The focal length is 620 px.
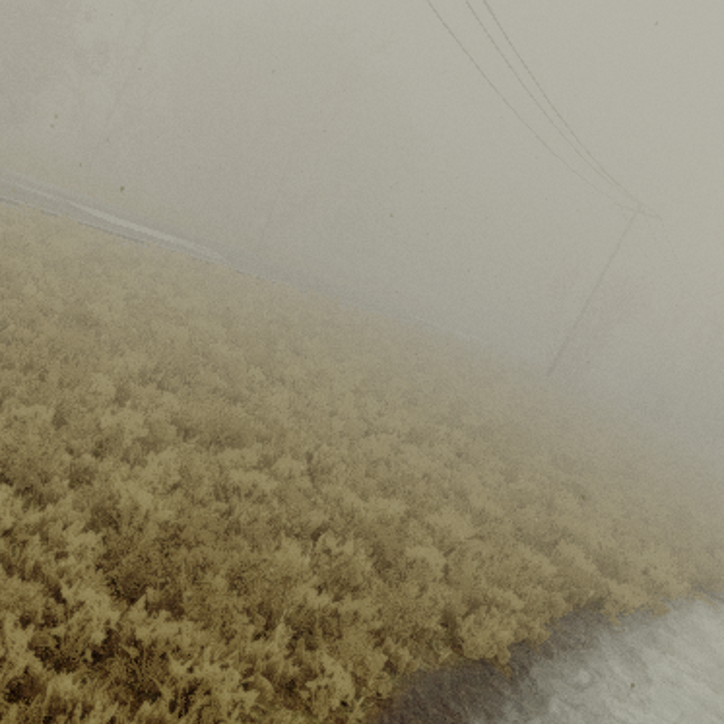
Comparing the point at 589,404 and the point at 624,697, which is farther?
the point at 589,404

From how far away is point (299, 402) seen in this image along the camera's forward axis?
444 inches

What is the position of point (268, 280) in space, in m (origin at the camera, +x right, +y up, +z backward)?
(-4.24, 3.62, -27.57)

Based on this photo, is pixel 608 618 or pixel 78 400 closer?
pixel 78 400

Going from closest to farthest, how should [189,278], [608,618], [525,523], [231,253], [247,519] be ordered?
[247,519] < [608,618] < [525,523] < [189,278] < [231,253]

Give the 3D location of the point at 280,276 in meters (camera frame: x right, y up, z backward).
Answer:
(-4.11, 4.19, -30.48)

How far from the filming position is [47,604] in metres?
4.57

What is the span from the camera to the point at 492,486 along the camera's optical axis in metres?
13.0

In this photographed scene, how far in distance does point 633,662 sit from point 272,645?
6.20 metres

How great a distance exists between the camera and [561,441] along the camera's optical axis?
2075 centimetres

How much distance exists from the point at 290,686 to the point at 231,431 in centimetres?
409

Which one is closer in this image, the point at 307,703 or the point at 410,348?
the point at 307,703

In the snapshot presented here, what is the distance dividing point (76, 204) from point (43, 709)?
2257cm

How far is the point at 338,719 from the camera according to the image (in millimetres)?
5242

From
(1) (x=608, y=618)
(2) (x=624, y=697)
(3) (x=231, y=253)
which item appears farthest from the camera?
(3) (x=231, y=253)

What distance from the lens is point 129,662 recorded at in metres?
4.69

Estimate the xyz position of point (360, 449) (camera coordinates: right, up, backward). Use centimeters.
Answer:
(-7, -153, -1080)

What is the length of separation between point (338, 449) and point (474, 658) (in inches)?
177

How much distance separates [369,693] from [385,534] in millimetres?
2330
